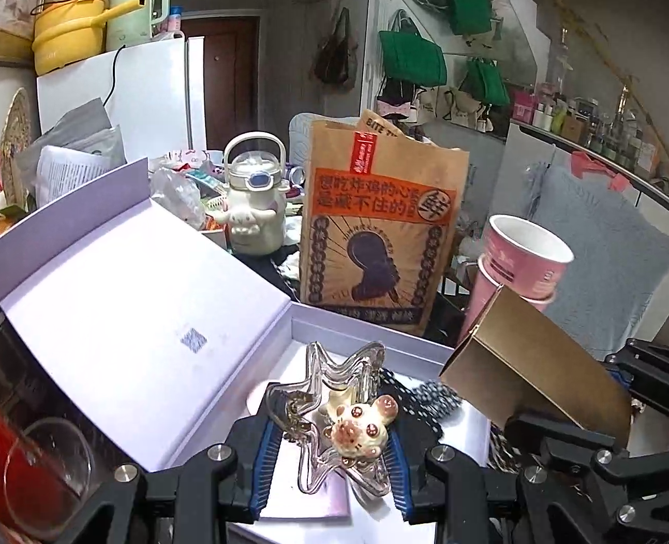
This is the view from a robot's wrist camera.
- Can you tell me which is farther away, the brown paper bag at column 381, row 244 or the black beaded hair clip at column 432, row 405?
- The brown paper bag
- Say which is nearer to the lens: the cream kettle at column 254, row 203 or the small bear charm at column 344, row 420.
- The small bear charm
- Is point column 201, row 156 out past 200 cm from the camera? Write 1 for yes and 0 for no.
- 0
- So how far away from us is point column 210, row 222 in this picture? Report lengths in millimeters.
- ~474 mm
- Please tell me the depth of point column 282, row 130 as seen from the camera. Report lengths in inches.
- ~121.8 in
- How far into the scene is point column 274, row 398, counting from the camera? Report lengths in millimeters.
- ~99 mm
